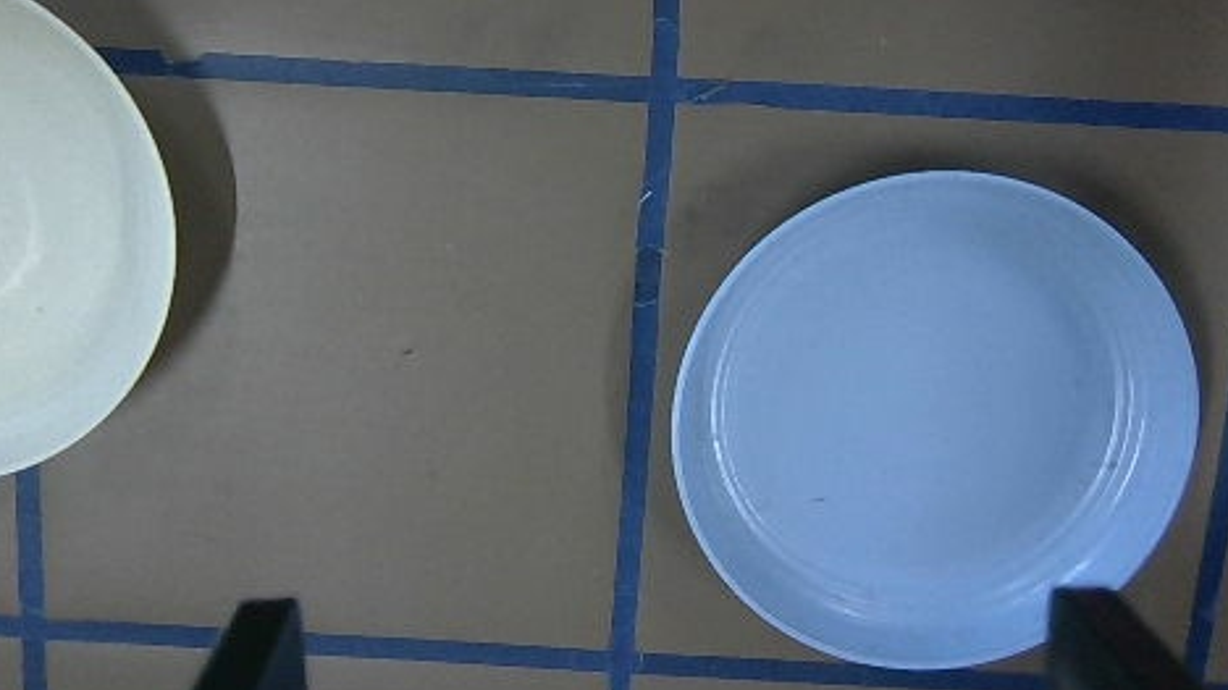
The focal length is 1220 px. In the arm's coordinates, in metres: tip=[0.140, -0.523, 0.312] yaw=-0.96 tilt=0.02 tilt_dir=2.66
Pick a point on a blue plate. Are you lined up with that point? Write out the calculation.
Blue plate: at (935, 410)
Where the gripper would land: (621, 232)
Error right in the image ≈ 0.124 m
Error up in the image ≈ -0.074 m
Image right, in the arm's axes = (cos(yaw), sin(yaw)) = (cos(-0.96), sin(-0.96)) = (0.574, -0.819)
Image up, in the arm's axes = (-sin(yaw), cos(yaw)) = (0.819, 0.574)
Move = error right × image right + error up × image up = 0.124 × (0.574, -0.819) + (-0.074) × (0.819, 0.574) = (0.011, -0.144) m
Goal = tip + move = (0.140, -0.523) + (0.011, -0.144) = (0.151, -0.667) m
Length of the move = √(0.011² + (-0.144)²) = 0.144 m
Lined up (within 0.02 m)? 0.144 ≥ 0.02, so no
